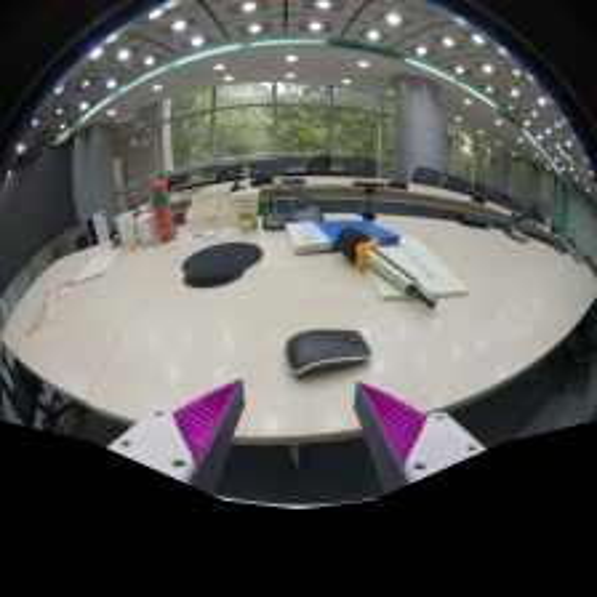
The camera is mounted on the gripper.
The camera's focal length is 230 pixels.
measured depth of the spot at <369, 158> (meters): 2.72
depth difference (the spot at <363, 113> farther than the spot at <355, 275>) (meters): 3.56
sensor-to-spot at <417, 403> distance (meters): 0.22
